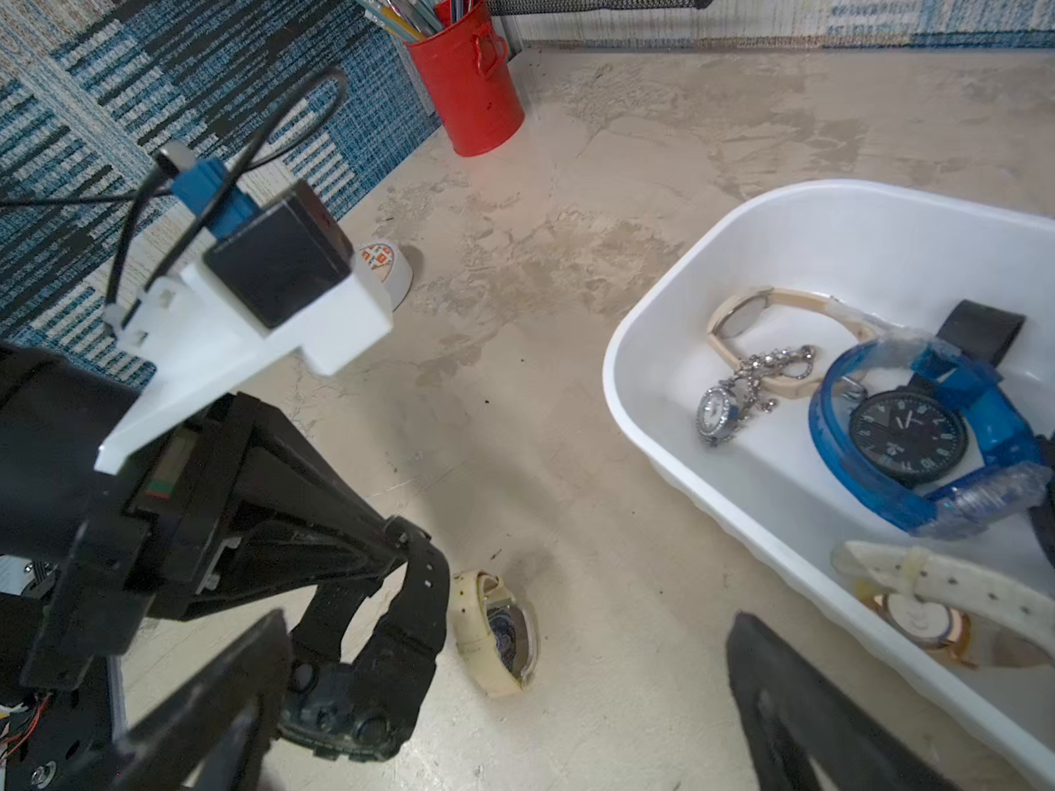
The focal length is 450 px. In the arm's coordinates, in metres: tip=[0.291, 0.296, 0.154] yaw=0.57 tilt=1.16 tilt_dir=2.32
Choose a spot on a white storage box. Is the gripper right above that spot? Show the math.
White storage box: pixel (901, 251)
Spot straight below the gripper: (626, 707)
Gap right in the picture: about 0.167 m
Gap up in the picture: about 0.165 m
Picture right, in the arm's axes = (cos(yaw), sin(yaw)) = (cos(0.57), sin(0.57)) = (0.842, 0.540)
Picture up, in the arm's axes = (-sin(yaw), cos(yaw)) = (-0.540, 0.842)
Move = gap right * picture right + gap up * picture up = 0.167 * (0.842, 0.540) + 0.165 * (-0.540, 0.842) = (0.052, 0.229) m
Target = tip + move = (0.291, 0.296) + (0.052, 0.229) = (0.343, 0.525) m
Distance to move = sqrt(0.052^2 + 0.229^2) = 0.235 m
Lined up (within 0.02 m)? 0.235 >= 0.02, so no
